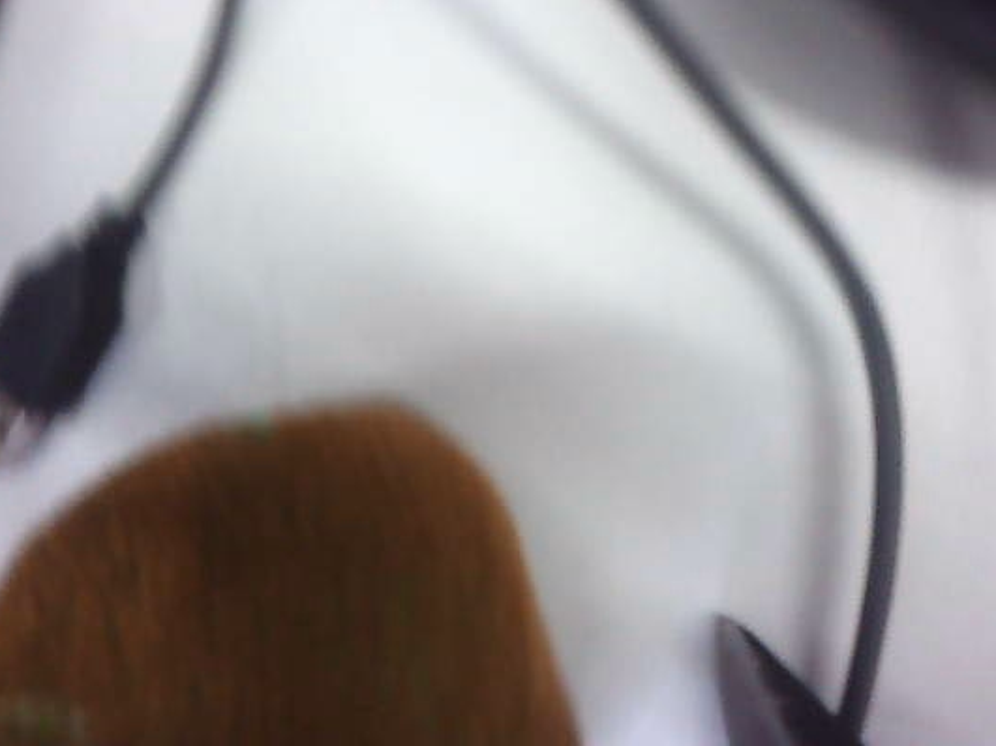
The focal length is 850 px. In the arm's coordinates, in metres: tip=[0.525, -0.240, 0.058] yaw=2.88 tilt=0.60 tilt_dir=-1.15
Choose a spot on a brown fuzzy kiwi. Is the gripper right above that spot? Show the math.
Brown fuzzy kiwi: at (299, 581)
Going straight down, the gripper lands at: (392, 639)
Gap right in the picture: about -0.003 m
Gap up in the picture: about 0.012 m
Picture right, in the arm's axes = (cos(yaw), sin(yaw)) = (cos(2.88), sin(2.88)) = (-0.966, 0.259)
Picture up, in the arm's axes = (-sin(yaw), cos(yaw)) = (-0.259, -0.966)
Move = gap right * picture right + gap up * picture up = -0.003 * (-0.966, 0.259) + 0.012 * (-0.259, -0.966) = (0.000, -0.012) m
New position = tip + move = (0.525, -0.240) + (0.000, -0.012) = (0.525, -0.252) m
Distance to move = sqrt(0.000^2 + (-0.012)^2) = 0.012 m
Lined up (within 0.02 m)? 0.012 < 0.02, so yes
